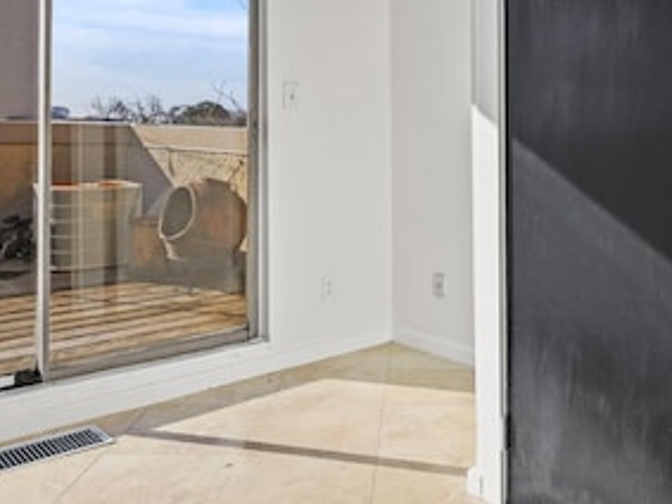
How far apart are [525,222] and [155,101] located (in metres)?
1.91

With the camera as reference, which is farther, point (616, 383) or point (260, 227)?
point (260, 227)

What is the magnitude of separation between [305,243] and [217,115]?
2.50 ft

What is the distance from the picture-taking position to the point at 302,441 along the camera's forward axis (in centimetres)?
299

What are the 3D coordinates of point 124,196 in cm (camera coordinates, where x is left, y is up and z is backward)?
(88, 25, -345)

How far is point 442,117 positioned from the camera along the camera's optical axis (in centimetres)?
384

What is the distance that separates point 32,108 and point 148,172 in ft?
1.78

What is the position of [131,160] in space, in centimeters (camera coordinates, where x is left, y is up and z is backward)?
(85, 40, -343)

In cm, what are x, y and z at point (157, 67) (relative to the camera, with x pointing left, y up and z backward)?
(76, 81, -343)

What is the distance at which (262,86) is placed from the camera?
12.1 feet

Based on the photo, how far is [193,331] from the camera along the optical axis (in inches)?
147

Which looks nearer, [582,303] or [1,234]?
[582,303]

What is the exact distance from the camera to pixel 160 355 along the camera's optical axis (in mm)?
3601

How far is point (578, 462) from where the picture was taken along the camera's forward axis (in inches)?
84.2

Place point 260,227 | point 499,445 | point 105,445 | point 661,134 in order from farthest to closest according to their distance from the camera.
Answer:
point 260,227
point 105,445
point 499,445
point 661,134

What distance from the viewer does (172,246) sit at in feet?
11.9

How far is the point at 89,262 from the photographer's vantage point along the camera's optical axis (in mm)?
3395

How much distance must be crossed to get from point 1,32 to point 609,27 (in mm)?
2316

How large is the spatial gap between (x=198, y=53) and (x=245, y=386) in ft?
4.96

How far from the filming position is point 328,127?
3908 millimetres

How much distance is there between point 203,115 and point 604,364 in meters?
2.24

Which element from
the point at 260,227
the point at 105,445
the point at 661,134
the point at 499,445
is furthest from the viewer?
the point at 260,227

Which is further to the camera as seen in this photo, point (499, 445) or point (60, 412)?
point (60, 412)
